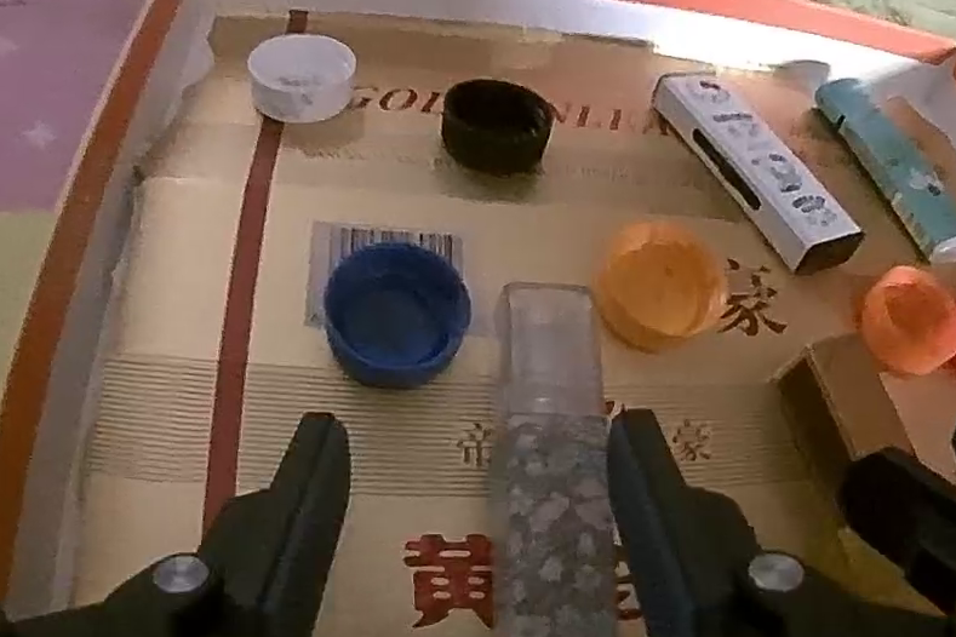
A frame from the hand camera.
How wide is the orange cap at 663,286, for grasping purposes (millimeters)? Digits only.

30

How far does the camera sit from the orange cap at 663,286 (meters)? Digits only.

0.170

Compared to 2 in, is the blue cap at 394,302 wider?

No.

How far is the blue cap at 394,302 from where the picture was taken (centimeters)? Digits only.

15.2

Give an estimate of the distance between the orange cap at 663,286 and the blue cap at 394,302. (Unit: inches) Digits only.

2.5

